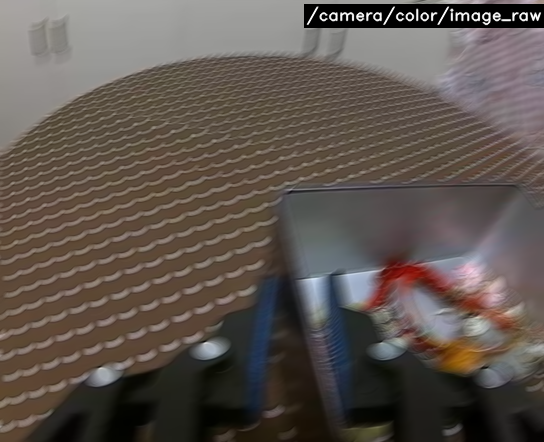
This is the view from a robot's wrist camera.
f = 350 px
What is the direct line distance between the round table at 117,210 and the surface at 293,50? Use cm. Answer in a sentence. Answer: The distance is about 78.5 centimeters.
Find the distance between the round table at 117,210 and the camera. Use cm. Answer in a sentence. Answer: It's roughly 19.4 centimeters from the lens.
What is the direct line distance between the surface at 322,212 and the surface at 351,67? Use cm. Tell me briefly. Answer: Close to 31.1 centimeters.
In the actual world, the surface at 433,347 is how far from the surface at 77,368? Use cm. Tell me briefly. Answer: Somewhere around 16.8 centimeters.
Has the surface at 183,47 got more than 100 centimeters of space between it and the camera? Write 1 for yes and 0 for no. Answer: 0
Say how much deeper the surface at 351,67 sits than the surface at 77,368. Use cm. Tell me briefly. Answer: Roughly 25.3 centimeters farther from the camera.
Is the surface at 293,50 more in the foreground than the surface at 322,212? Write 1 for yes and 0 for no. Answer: 0
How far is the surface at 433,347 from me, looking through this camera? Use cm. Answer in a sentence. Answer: It's roughly 15.1 centimeters from the lens.
